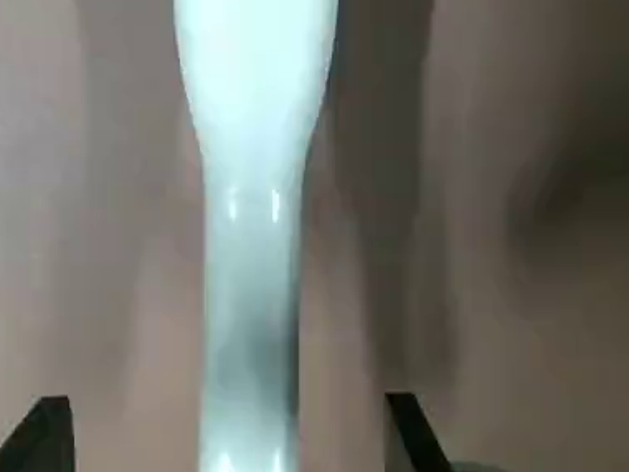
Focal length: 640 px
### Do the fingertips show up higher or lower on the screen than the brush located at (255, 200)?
Lower.

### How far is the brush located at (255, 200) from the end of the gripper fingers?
5.2cm.

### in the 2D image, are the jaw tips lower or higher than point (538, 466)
Higher.

